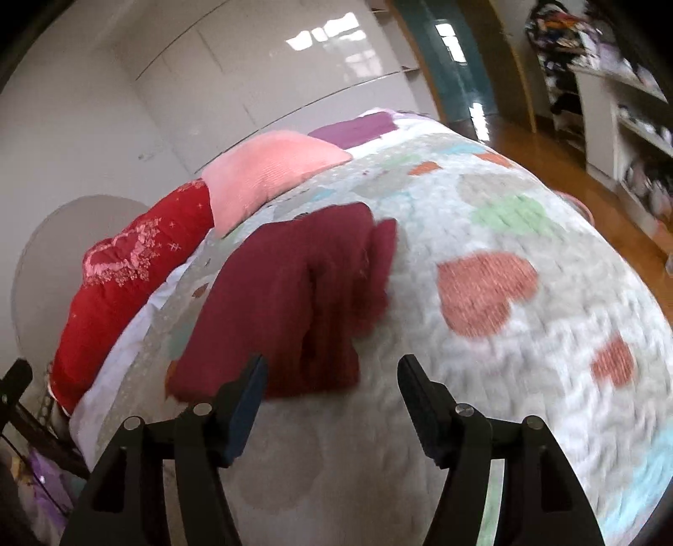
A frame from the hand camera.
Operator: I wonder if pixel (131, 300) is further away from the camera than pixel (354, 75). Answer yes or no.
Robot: no
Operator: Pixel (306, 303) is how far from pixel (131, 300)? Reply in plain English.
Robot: 620 millimeters
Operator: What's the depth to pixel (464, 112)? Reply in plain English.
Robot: Roughly 2139 millimeters from the viewpoint.
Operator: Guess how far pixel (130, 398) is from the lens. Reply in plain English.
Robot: The depth is 307 millimeters.
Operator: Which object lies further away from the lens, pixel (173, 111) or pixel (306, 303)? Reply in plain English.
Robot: Pixel (173, 111), I'd say.
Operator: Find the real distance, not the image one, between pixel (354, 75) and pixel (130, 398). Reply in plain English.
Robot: My estimate is 2239 millimeters.
